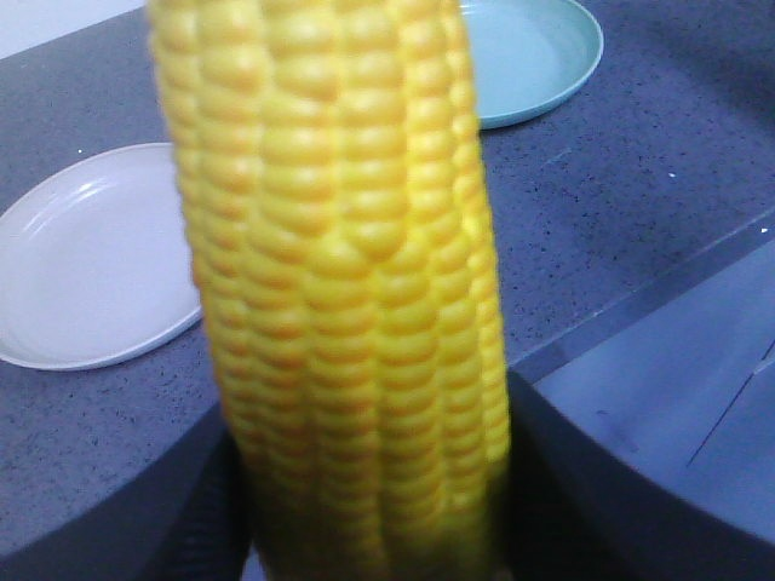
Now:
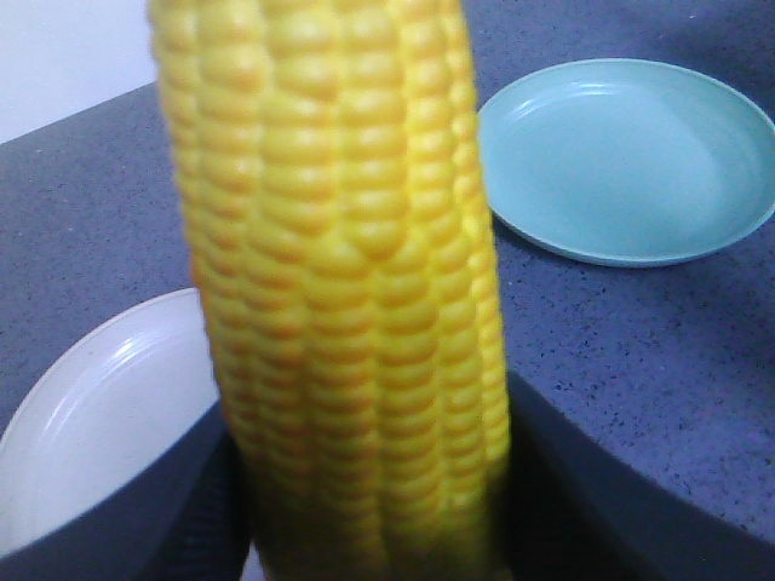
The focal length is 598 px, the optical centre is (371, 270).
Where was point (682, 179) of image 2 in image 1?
[526, 71]
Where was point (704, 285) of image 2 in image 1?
[525, 142]
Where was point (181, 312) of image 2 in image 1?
[123, 165]
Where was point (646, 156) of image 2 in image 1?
[502, 57]
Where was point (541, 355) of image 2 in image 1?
hidden
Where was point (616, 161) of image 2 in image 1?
[479, 60]
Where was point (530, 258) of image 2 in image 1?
hidden
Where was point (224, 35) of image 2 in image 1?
moved
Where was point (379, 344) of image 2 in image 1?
moved
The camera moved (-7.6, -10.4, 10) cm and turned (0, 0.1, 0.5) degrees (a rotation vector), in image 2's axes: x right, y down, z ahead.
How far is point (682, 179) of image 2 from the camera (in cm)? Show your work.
Match in image 1: (526, 71)
Lens distortion: small
Without the rotation = (526, 71) rotated by (0, -0.1, -0.5) degrees = (523, 70)
Shift in x = 523 - 682 = -159 px
Pixels from centre = 523 - 371 = 152 px
Depth = (focal length * move right - pixels from centre * move ahead) / shift = (598 * (-7.6) - 152 * 10) / (-159) = (-4544.8 - 1520) / (-159) = -6064.8 / (-159) = 38.1 cm
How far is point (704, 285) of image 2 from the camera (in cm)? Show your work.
Match in image 1: (525, 142)
Lens distortion: small
Without the rotation = (525, 142) rotated by (0, -0.1, -0.5) degrees = (523, 141)
Shift in x = 523 - 704 = -181 px
Pixels from centre = 523 - 371 = 152 px
Depth = (focal length * move right - pixels from centre * move ahead) / shift = (598 * (-7.6) - 152 * 10) / (-181) = (-4544.8 - 1520) / (-181) = -6064.8 / (-181) = 33.5 cm
